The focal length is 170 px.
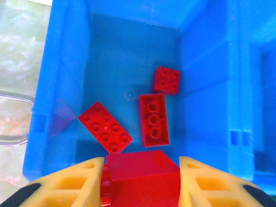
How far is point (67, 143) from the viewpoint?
0.169 m

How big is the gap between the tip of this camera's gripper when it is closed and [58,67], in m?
0.081

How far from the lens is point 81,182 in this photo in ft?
0.228

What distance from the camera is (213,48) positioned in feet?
0.539

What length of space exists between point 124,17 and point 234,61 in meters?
0.167

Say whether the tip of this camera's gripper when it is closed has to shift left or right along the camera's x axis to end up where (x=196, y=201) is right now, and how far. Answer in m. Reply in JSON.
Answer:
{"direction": "right", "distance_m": 0.020}

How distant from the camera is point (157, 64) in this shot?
24.5cm

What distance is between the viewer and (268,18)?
22.2 centimetres

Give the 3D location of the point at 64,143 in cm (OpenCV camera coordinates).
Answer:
(-6.8, 3.7, 15.5)

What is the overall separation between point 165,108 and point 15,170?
194 millimetres

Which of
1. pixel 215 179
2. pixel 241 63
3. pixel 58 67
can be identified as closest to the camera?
pixel 215 179

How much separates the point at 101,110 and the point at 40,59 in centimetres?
10.8

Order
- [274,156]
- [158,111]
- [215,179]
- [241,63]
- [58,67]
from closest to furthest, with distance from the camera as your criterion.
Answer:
[215,179]
[58,67]
[241,63]
[158,111]
[274,156]

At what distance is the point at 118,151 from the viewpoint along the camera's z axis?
19.7 cm

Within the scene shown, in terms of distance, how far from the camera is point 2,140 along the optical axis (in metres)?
0.198

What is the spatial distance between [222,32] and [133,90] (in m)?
0.125

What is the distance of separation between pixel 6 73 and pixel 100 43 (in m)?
0.123

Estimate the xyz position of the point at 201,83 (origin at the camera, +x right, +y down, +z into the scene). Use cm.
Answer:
(6.7, -2.1, 18.0)

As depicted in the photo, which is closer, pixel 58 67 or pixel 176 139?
pixel 58 67

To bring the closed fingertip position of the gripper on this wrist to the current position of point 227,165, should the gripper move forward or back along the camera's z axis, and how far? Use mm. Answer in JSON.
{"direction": "forward", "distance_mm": 33}

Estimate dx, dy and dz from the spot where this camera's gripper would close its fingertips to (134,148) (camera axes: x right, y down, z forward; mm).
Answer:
(-5, 30, 128)

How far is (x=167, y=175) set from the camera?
77 millimetres

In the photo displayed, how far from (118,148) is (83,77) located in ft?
0.330

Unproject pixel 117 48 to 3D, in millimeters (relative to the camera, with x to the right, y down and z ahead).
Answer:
(-29, -77, 237)

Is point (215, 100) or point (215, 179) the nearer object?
point (215, 179)

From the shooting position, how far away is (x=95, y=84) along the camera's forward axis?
225mm

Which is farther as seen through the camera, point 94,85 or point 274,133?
point 274,133
